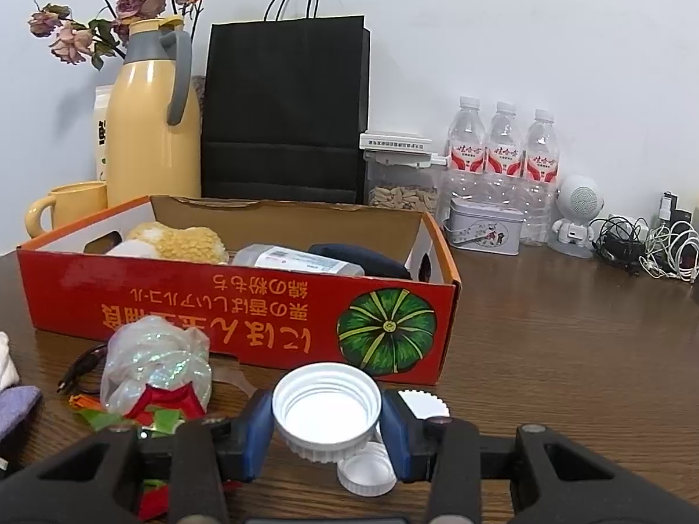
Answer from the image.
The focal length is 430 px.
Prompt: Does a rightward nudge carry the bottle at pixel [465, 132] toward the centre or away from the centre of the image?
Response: away from the centre

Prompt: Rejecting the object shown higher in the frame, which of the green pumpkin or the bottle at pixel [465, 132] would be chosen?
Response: the green pumpkin

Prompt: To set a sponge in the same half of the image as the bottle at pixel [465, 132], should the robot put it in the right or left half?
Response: right

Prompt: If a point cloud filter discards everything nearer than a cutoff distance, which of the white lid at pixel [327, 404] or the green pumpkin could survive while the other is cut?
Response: the green pumpkin

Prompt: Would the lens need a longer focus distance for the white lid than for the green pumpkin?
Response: no

